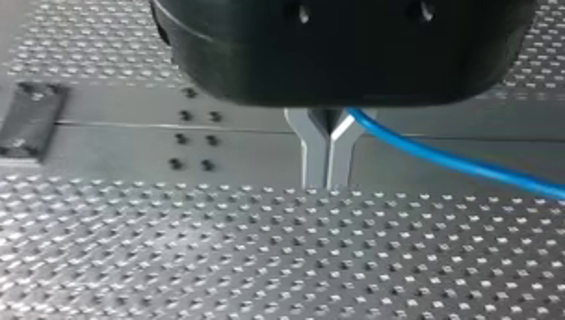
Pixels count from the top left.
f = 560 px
Q: If I'm looking through this camera, how far away is the spot at pixel (x=523, y=242)?
A: Approximately 47.9 cm
Q: Give me the range from the camera to the spot at pixel (x=251, y=261).
A: Approximately 47.5 cm
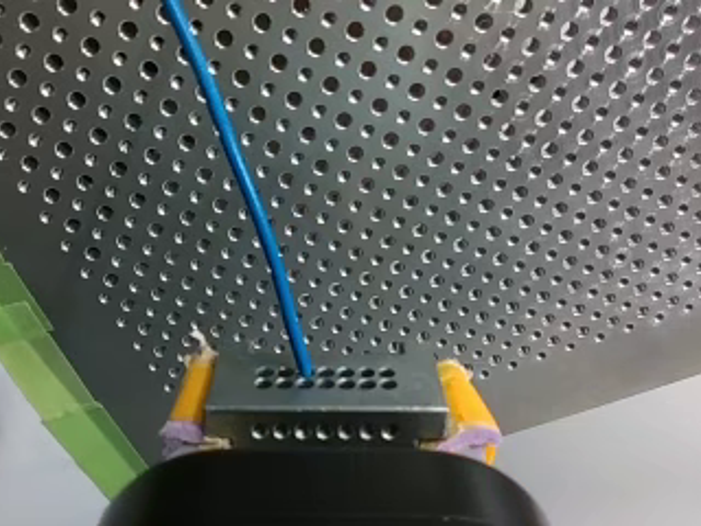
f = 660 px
Q: If I'm looking through this camera, how far away is the spot at pixel (x=395, y=270)?
A: Approximately 40.8 cm
Q: Give me the range from the camera to the spot at pixel (x=272, y=84).
A: Approximately 33.5 cm
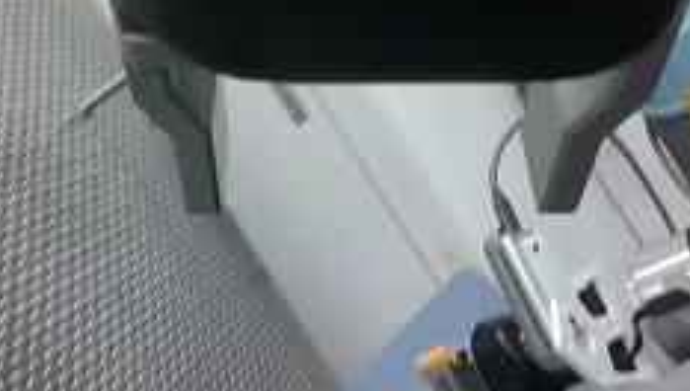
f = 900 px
Q: If I'm looking through this camera, how far away is the spot at pixel (x=134, y=164)?
A: Approximately 92.5 cm
Q: Give me the range from the camera to the spot at pixel (x=374, y=102).
A: Approximately 163.3 cm
